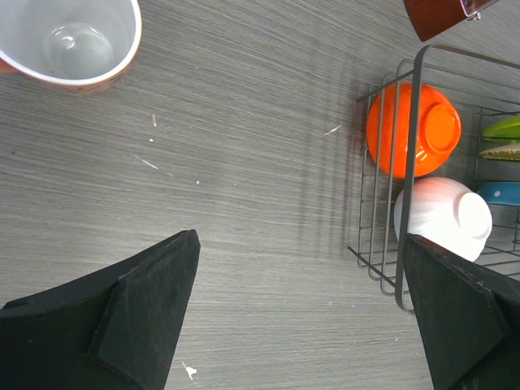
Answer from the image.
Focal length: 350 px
Question: Scanning this image right to left, as in Arabic, would you reach the white bowl located at (450, 218) before or after the centre?
Answer: before

Question: Which half of the picture (right or left) would you mask so that the part of the white bowl located at (450, 218) stays visible?
Answer: left

